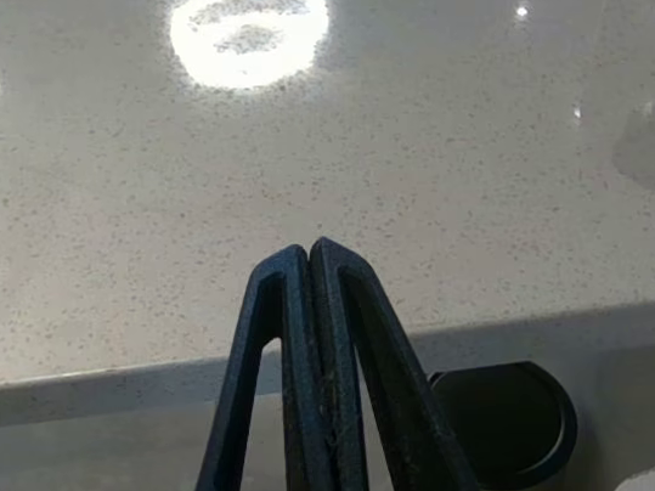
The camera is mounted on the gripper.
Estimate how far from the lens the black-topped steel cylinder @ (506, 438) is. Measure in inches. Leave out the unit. 36.9
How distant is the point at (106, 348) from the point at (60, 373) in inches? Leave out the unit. 1.0
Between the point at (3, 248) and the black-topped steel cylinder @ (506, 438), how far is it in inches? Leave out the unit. 26.6
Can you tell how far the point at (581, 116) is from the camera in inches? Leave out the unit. 20.0
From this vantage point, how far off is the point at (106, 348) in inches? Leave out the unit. 15.4
